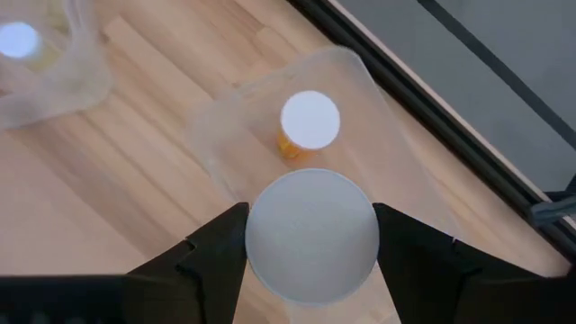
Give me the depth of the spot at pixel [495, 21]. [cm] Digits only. 116
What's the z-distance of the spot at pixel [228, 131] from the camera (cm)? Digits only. 28
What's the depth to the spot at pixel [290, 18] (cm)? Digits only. 31
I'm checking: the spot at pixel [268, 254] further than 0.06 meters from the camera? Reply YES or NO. YES
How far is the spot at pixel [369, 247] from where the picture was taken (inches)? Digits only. 4
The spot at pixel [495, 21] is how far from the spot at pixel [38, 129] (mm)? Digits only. 1497
